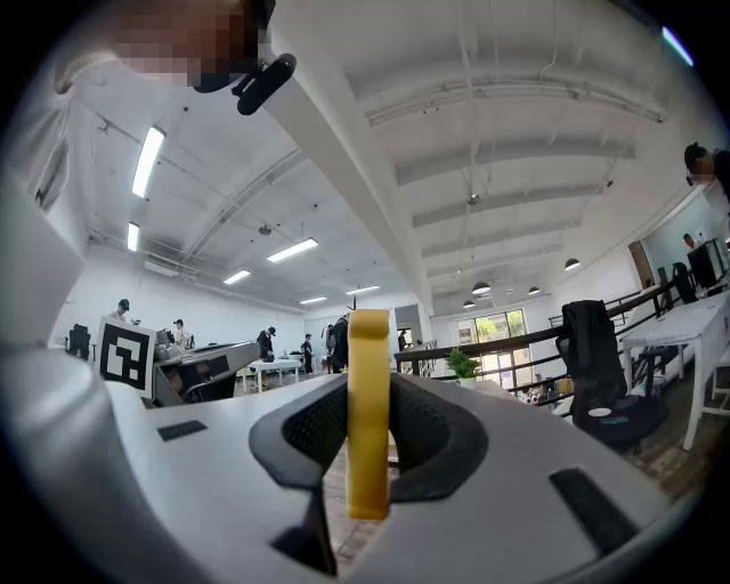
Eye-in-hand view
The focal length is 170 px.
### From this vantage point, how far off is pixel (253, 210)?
289.9 centimeters.

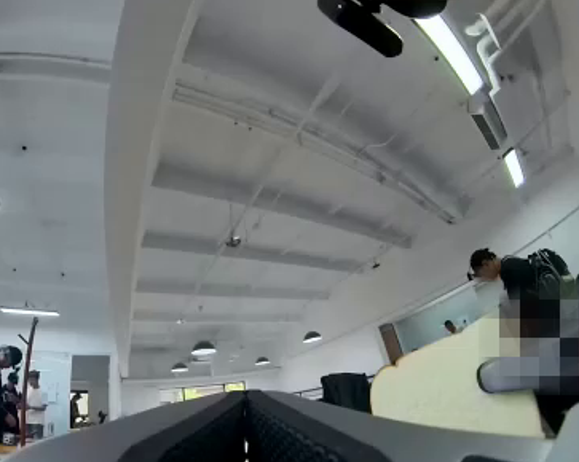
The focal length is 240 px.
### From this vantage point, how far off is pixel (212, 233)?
407.8 centimeters.

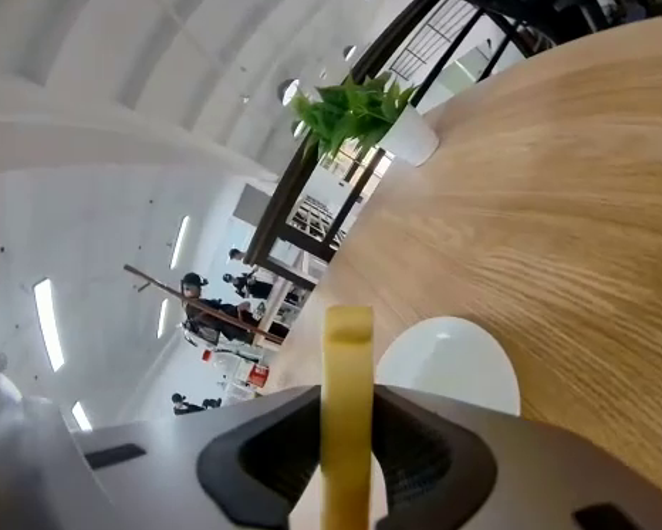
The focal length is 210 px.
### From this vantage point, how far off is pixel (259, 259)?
78.7 centimeters.

